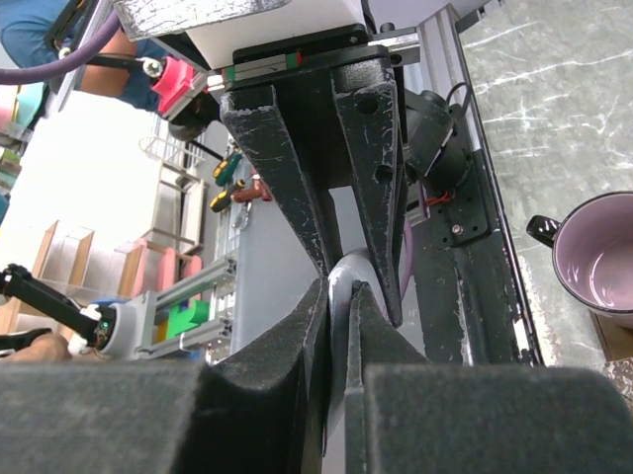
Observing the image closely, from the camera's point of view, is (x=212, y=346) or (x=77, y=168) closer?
(x=212, y=346)

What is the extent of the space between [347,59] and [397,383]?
141 mm

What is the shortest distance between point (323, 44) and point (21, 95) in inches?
121.95

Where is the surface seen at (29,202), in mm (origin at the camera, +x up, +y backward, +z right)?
(174, -2313, -1451)

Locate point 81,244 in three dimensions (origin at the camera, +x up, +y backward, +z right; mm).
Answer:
(-37, -2278, -1177)

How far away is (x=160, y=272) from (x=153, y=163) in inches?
31.73

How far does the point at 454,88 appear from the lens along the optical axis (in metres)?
0.55

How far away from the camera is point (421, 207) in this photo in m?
0.55

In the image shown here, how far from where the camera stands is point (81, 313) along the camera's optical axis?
930mm

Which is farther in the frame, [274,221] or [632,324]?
[274,221]

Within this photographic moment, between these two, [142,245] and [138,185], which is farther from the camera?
[138,185]

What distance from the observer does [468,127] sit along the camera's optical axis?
1.783 feet

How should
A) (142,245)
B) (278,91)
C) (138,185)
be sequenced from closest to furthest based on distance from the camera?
(278,91) < (142,245) < (138,185)

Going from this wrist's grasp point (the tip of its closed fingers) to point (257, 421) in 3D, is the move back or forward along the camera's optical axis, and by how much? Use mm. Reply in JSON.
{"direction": "back", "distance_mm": 100}

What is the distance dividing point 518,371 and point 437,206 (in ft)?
1.71

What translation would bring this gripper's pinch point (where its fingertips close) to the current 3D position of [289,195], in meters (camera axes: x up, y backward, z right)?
(0.035, -0.027, -0.020)

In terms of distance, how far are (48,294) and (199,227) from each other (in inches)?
72.26

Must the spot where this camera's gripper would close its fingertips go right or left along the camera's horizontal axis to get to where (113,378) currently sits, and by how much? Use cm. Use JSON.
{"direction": "left", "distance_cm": 2.5}

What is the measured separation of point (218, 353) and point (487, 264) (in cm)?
52.2

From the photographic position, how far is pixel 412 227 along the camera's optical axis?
21.86 inches

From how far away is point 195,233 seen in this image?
2709mm

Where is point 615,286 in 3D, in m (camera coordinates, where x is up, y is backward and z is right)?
(-0.042, -0.337, 0.252)

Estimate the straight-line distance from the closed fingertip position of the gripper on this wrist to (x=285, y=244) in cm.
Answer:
59.7

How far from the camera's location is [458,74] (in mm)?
588

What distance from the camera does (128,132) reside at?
9.452 feet

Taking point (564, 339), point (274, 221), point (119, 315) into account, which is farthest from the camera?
point (119, 315)

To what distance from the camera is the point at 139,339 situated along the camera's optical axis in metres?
0.93
